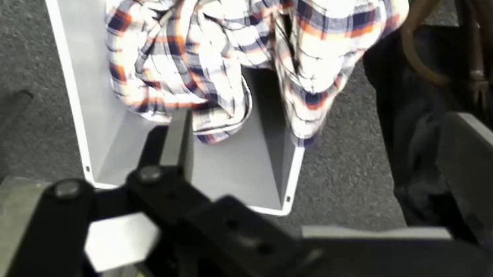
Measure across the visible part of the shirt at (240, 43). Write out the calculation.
Actual size ≈ 43.0 cm
Edges: (106, 2), (348, 76)
Size in pixels = √((348 - 106)² + (76 - 2)²) = 253 px
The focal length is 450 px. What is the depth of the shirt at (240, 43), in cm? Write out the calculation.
Distance from the camera = focal length × actual size / size in pixels = 450 × 43.0 / 253 = 76.5 cm
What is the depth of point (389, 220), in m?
2.064
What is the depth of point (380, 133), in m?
1.721
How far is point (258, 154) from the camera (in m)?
0.955
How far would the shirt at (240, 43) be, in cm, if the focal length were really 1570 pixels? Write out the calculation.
Distance from the camera = focal length × actual size / size in pixels = 1570 × 43.0 / 253 = 266.8 cm
